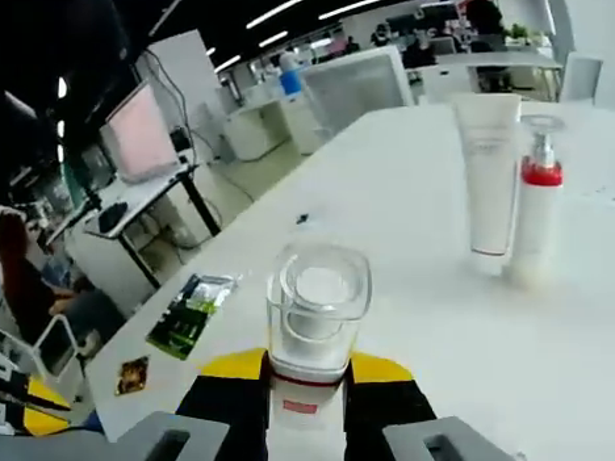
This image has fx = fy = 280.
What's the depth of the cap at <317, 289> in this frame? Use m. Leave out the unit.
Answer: 0.079
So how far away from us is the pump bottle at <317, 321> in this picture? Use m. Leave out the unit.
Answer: 0.077
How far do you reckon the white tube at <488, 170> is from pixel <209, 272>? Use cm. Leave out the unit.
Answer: 42.2
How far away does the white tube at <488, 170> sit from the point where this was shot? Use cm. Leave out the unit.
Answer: 18.9
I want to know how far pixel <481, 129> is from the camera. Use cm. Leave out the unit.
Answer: 17.8
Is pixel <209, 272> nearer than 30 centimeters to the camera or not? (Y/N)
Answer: N.
